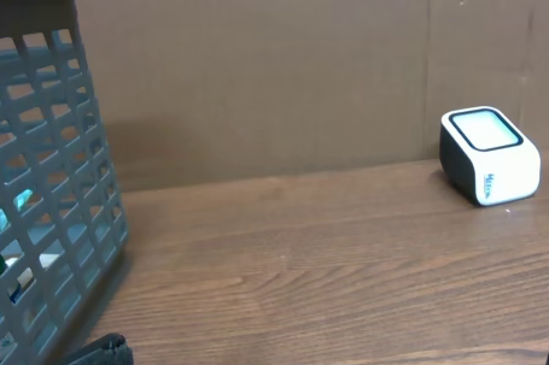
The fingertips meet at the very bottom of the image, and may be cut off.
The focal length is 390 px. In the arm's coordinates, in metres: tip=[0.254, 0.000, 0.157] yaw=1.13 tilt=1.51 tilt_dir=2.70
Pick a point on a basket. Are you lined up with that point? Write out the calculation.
Basket: at (34, 215)
Spot straight below the gripper: below the picture
Error right in the picture ≈ -0.209 m
Error up in the picture ≈ 0.169 m
Picture right, in the arm's axes = (cos(yaw), sin(yaw)) = (cos(1.13), sin(1.13)) = (0.427, 0.904)
Picture up, in the arm's axes = (-sin(yaw), cos(yaw)) = (-0.904, 0.427)
Move = error right × picture right + error up × picture up = -0.209 × (0.427, 0.904) + 0.169 × (-0.904, 0.427) = (-0.242, -0.117) m
Target = tip + move = (0.254, 0.000) + (-0.242, -0.117) = (0.012, -0.117) m
Length of the move = √((-0.242)² + (-0.117)²) = 0.269 m
Lined up (within 0.02 m)? 0.269 ≥ 0.02, so no
